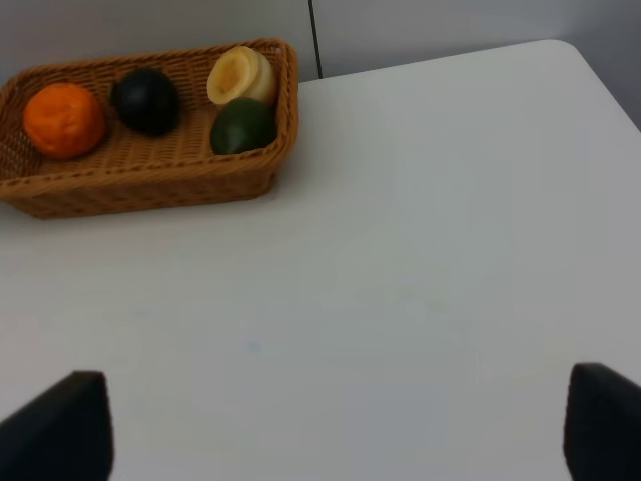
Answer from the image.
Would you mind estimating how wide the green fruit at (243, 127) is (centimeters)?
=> 5.7 centimeters
